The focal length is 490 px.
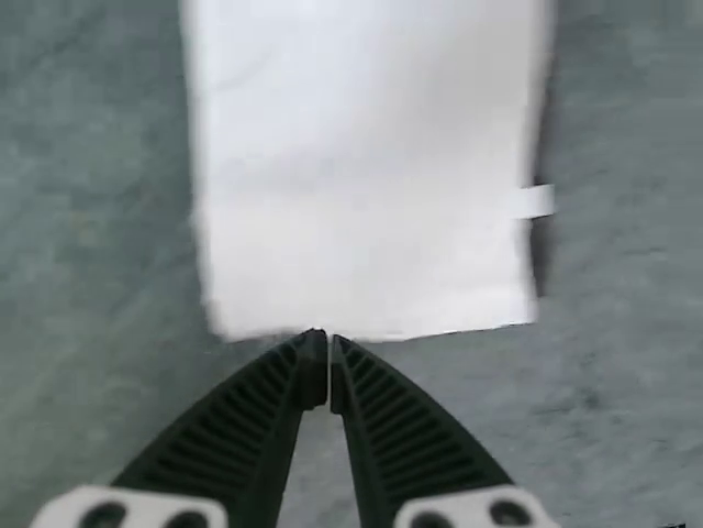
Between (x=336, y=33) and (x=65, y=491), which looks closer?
(x=336, y=33)

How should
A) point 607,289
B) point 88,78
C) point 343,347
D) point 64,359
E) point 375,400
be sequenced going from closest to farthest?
point 375,400 → point 343,347 → point 88,78 → point 64,359 → point 607,289

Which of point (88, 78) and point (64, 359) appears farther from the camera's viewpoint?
point (64, 359)

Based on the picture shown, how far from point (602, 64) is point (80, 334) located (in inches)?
11.54

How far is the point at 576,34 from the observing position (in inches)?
9.65

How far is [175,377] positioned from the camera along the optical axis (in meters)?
0.256

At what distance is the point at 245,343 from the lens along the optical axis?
10.12 inches

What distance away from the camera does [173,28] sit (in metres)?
0.222

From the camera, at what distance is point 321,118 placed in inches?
9.16

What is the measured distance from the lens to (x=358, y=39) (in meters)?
0.229

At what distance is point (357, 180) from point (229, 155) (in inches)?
2.41

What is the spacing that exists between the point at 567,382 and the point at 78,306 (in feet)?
0.865

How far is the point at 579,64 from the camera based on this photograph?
0.248 meters

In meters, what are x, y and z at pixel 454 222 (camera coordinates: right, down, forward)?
(0.047, -0.021, 0.251)

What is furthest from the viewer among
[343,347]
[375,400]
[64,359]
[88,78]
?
[64,359]

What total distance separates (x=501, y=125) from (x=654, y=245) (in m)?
0.112

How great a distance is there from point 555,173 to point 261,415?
214 millimetres

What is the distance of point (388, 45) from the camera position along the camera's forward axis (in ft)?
0.756

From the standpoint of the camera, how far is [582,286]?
274 mm

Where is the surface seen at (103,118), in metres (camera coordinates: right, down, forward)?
(-0.117, -0.066, 0.226)

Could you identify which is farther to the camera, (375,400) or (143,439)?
(143,439)

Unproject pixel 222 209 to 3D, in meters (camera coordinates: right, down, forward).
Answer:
(-0.066, -0.026, 0.233)

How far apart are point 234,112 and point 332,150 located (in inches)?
1.89
